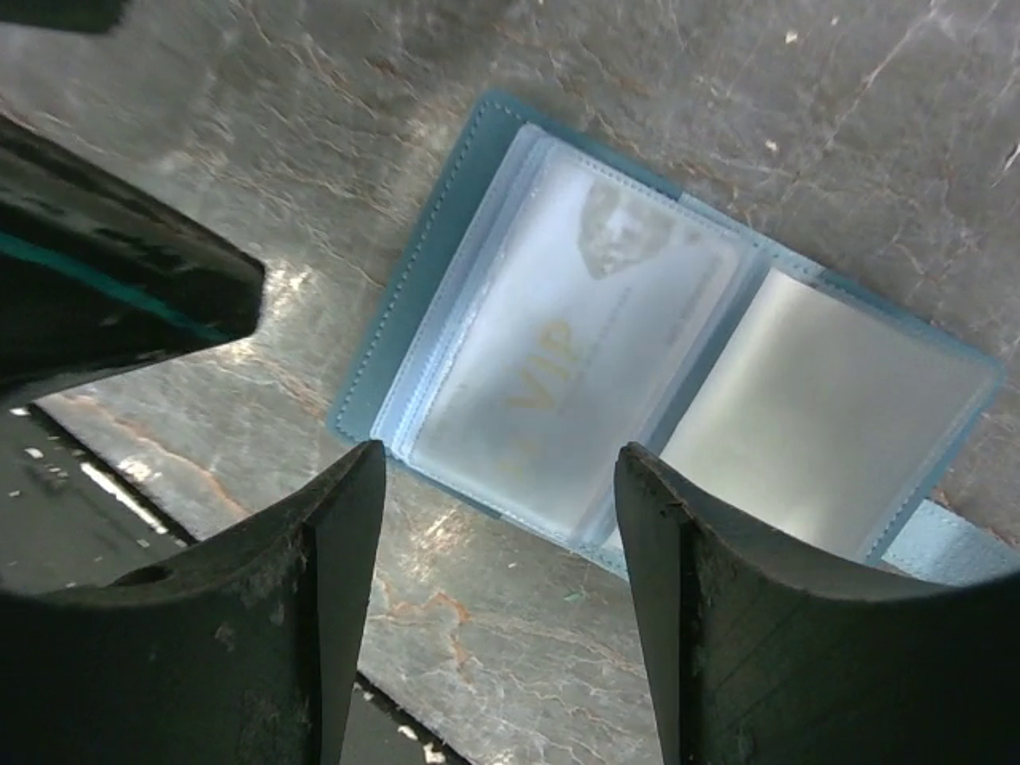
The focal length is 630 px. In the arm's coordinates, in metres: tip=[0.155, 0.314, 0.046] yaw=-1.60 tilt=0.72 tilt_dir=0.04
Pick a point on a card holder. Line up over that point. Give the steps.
Card holder: pixel (490, 381)
Where the gripper would land: (503, 435)
Gap right in the picture ~ -0.003 m
Gap up in the picture ~ 0.015 m
Picture right, in the arm's axes = (cos(yaw), sin(yaw)) = (cos(-1.60), sin(-1.60)) = (-0.029, -1.000)
Picture up, in the arm's axes = (-sin(yaw), cos(yaw)) = (1.000, -0.029)
Move = gap right * picture right + gap up * picture up = -0.003 * (-0.029, -1.000) + 0.015 * (1.000, -0.029) = (0.015, 0.003) m
Goal = tip + move = (0.155, 0.314) + (0.015, 0.003) = (0.170, 0.317) m
Length of the move = sqrt(0.015**2 + 0.003**2) = 0.015 m
Lined up to begin with (within 0.02 m)? 0.015 < 0.02, so yes
